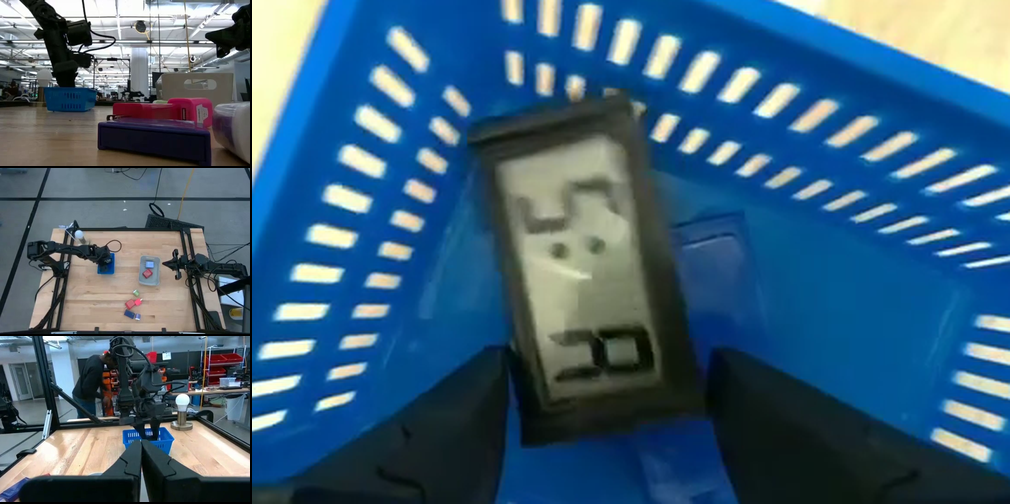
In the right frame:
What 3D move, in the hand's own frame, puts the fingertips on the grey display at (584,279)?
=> Left 5 mm, up 17 mm and forward 1 mm.
